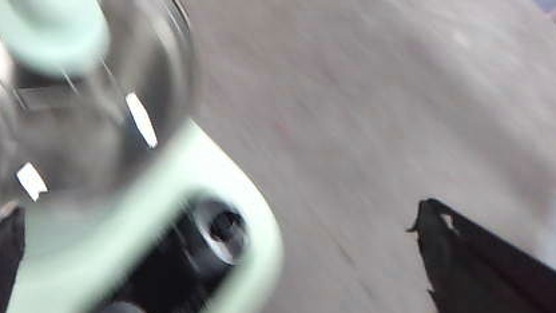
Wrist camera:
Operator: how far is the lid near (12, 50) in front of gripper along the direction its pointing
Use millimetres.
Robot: It's 133mm.
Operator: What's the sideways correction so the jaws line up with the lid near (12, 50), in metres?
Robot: About 0.087m left, I think.
